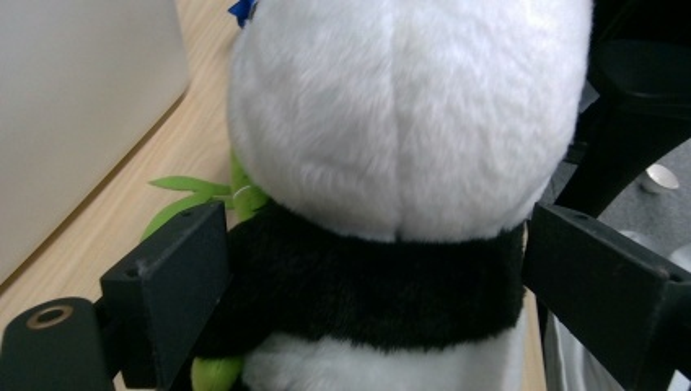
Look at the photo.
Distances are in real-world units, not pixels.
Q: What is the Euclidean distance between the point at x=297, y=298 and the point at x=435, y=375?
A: 0.049 m
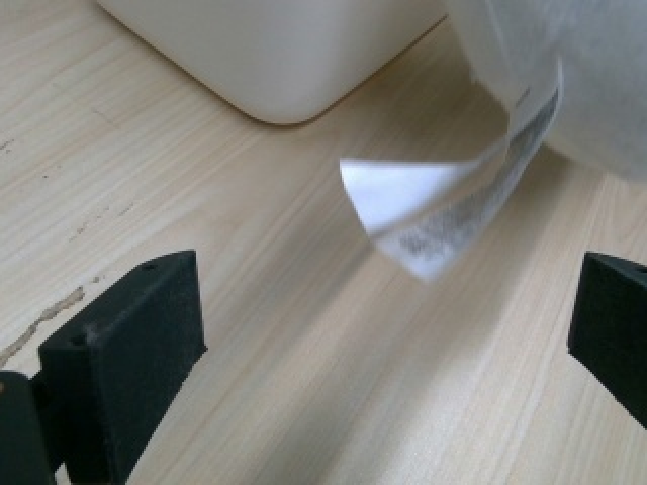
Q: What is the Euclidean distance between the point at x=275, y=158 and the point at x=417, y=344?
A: 0.118 m
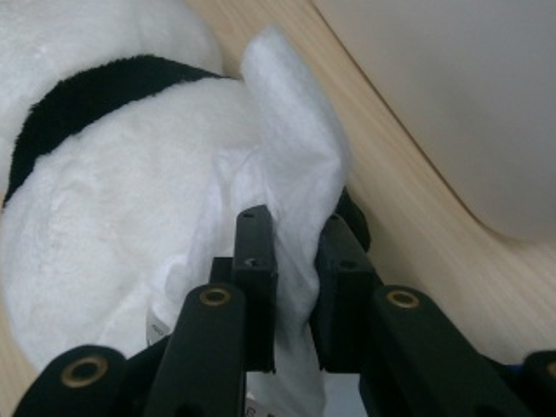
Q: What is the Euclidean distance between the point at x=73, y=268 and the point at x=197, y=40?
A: 0.131 m
